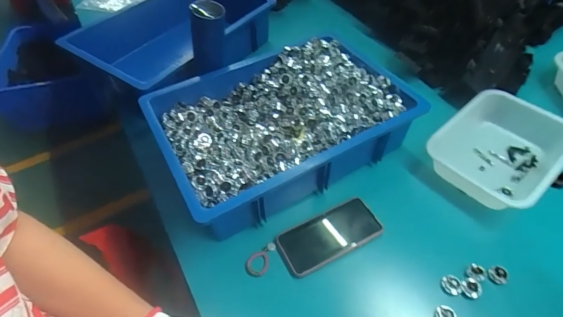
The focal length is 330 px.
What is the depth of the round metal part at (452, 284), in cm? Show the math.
Opposite edges: (451, 275), (451, 295)
Actual size ≈ 3.1 cm
Size in the image = 295 - 275 = 20 px
Depth = focal length · actual size / size in the image = 330 · 3.1 / 20 = 51.1 cm
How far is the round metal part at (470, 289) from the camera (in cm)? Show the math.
Opposite edges: (460, 287), (481, 287)
Actual size ≈ 3.1 cm
Size in the image = 481 - 460 = 21 px
Depth = focal length · actual size / size in the image = 330 · 3.1 / 21 = 48.7 cm
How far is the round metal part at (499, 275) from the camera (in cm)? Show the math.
Opposite edges: (487, 275), (508, 275)
Actual size ≈ 3.2 cm
Size in the image = 508 - 487 = 21 px
Depth = focal length · actual size / size in the image = 330 · 3.2 / 21 = 50.3 cm
